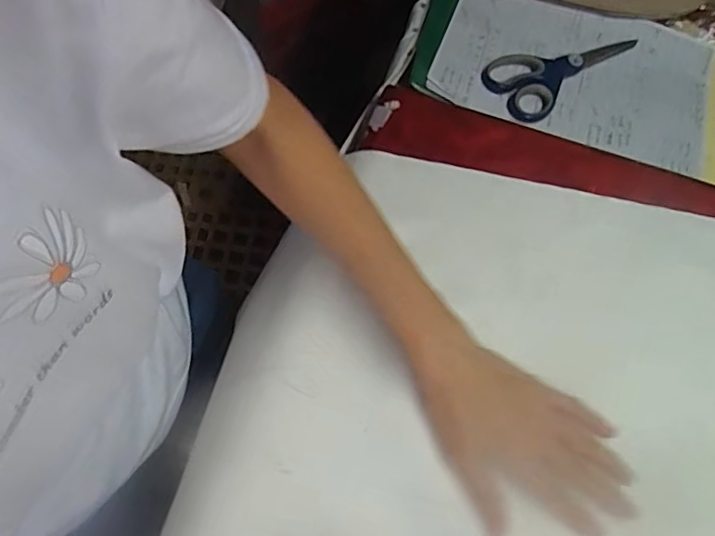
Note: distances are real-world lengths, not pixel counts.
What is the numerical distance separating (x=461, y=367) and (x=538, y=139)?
25.6 cm

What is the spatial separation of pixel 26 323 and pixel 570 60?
558mm

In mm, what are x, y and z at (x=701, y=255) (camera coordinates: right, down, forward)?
(299, -11, 455)

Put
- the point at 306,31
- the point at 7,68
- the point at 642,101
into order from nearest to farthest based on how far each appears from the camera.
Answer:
the point at 7,68
the point at 642,101
the point at 306,31

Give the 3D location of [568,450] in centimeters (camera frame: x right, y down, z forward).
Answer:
(14.6, 12.6, 36.8)

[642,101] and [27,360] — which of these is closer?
[27,360]

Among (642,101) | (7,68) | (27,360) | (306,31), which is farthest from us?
(306,31)

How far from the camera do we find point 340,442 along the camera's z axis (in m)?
0.380

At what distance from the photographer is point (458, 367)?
371 mm

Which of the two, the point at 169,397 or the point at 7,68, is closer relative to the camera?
the point at 7,68

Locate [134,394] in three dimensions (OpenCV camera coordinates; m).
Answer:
(-0.170, 0.097, 0.427)

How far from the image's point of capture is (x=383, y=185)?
0.466 meters

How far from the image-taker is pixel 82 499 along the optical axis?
41.2 centimetres

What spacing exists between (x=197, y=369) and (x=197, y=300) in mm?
65

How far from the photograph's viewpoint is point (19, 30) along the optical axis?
20.4 centimetres

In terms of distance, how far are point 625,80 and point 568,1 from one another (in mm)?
118

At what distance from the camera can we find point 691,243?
1.510ft

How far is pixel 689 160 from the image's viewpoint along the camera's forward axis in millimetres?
549

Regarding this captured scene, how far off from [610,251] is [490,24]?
30.1 centimetres

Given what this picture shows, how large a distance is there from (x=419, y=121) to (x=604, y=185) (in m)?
0.179

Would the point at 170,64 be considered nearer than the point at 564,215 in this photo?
Yes

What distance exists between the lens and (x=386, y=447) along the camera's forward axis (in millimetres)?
376

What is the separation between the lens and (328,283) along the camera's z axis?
391mm
